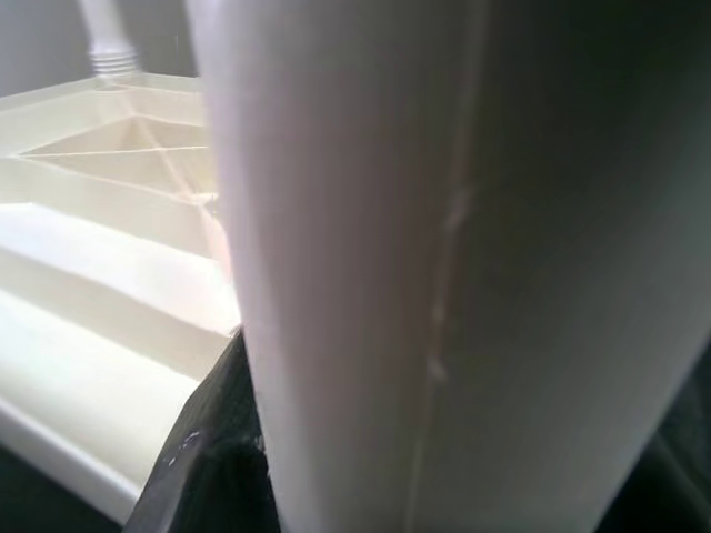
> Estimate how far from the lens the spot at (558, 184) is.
1.7in.
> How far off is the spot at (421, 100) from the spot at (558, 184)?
0.6in.
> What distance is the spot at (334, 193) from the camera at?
1.9in.
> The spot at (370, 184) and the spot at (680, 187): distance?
1.3in.
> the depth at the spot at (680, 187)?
1.8in.
